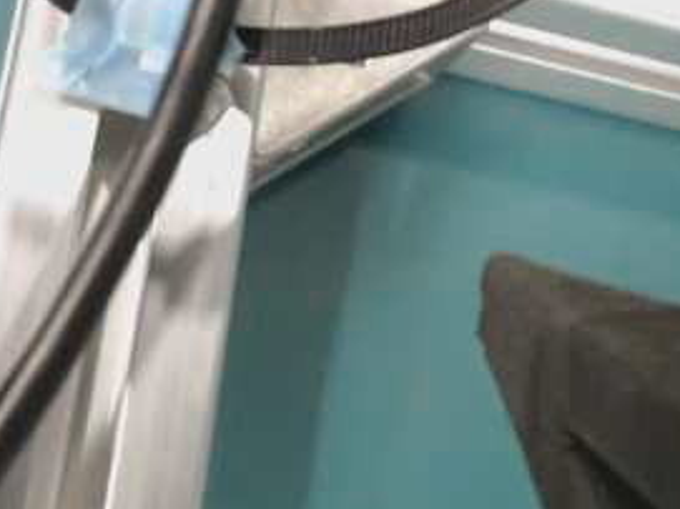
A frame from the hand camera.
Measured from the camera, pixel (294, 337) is 21 cm away.
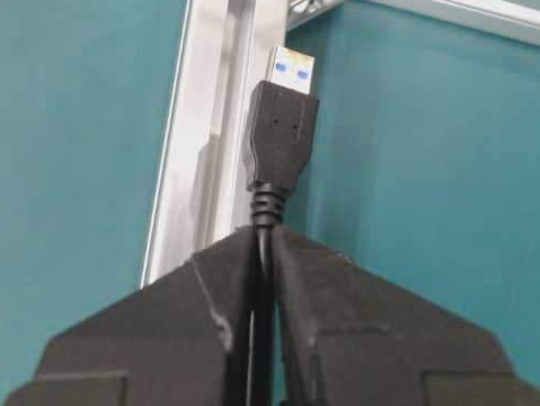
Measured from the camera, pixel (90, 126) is 21 cm away.
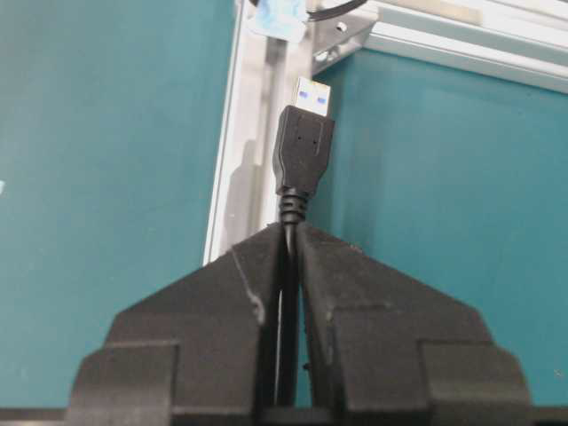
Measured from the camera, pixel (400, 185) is 24 cm away.
